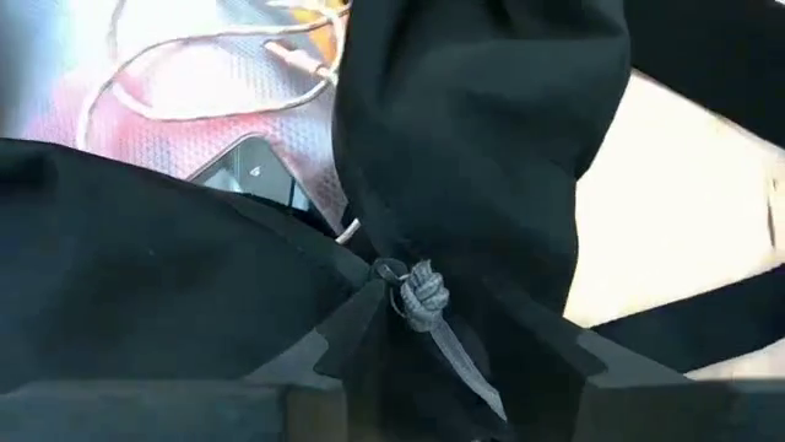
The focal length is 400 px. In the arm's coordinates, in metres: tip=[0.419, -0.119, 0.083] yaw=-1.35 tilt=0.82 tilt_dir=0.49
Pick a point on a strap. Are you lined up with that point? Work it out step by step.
Strap: at (707, 329)
Where the gripper would land if it went straight down: (434, 294)
Gap right in the image ≈ 0.094 m
Gap up in the image ≈ -0.002 m
Image right, in the arm's axes = (cos(yaw), sin(yaw)) = (cos(-1.35), sin(-1.35)) = (0.219, -0.976)
Image up, in the arm's axes = (-sin(yaw), cos(yaw)) = (0.976, 0.219)
Move = gap right × image right + gap up × image up = 0.094 × (0.219, -0.976) + (-0.002) × (0.976, 0.219) = (0.019, -0.092) m
Target = tip + move = (0.419, -0.119) + (0.019, -0.092) = (0.438, -0.211) m
Distance to move = √(0.019² + (-0.092)²) = 0.094 m
Lined up (within 0.02 m)? 0.094 ≥ 0.02, so no
